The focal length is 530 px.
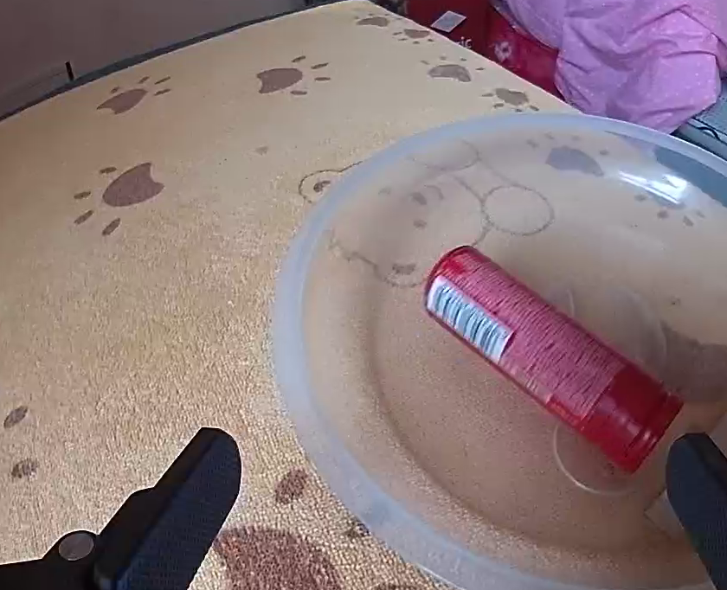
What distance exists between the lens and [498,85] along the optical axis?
33.8cm

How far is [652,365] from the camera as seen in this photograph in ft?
0.58

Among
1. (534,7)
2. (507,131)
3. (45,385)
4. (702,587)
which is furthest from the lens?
(534,7)

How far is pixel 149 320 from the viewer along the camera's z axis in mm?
217

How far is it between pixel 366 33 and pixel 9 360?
373 millimetres

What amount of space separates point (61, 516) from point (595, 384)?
18.6 centimetres

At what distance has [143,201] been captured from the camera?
0.28 m

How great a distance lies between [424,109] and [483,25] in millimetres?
1186

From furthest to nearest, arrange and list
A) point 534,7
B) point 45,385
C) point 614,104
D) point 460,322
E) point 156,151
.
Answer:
point 534,7, point 614,104, point 156,151, point 45,385, point 460,322

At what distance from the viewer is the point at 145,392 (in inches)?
7.56

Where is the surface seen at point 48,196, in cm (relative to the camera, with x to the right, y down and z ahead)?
(-20.2, -5.9, 29.3)

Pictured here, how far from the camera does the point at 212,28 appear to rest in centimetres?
144.7

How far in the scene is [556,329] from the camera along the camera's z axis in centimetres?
15.4

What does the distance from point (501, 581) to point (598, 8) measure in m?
1.20

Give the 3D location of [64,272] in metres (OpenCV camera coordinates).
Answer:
(-0.154, -0.010, 0.243)

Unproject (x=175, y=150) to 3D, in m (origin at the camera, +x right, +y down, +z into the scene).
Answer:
(-0.119, -0.087, 0.309)

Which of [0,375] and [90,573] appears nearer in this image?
[90,573]

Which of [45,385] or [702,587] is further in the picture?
[45,385]

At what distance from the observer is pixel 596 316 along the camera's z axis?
19.6 cm

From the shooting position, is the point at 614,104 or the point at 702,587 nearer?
the point at 702,587

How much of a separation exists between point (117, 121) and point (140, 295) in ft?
0.63

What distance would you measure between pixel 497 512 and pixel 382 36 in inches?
15.30

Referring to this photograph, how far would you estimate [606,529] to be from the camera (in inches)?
5.50
